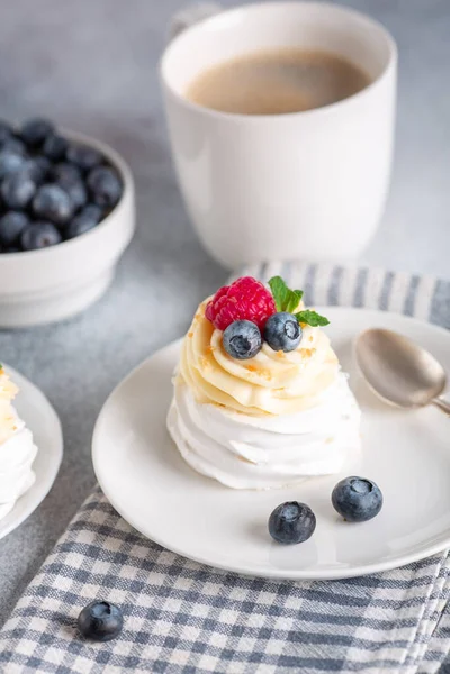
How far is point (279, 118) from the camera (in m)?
0.695
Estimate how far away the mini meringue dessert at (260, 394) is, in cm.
59.1
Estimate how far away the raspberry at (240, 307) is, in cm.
59.1
